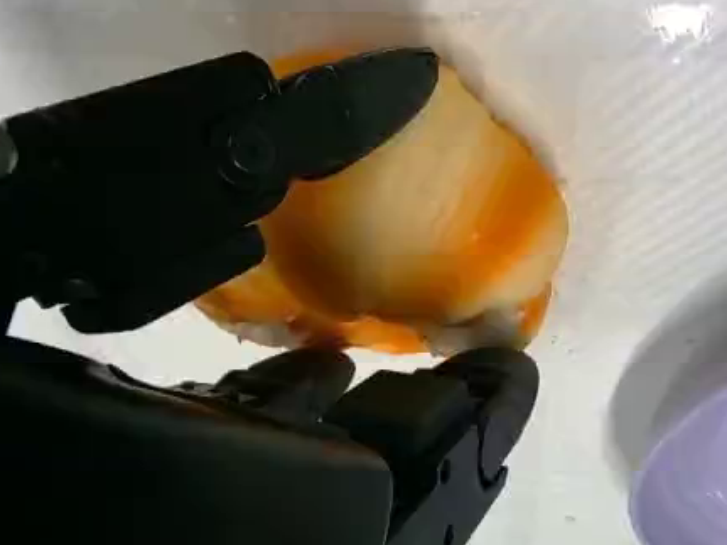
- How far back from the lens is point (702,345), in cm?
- 19.4 cm.
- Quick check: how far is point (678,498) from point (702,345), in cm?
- 7.1 cm.
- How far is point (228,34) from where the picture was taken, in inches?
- 6.6 in.
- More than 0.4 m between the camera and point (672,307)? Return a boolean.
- False
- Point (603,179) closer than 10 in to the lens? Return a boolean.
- True
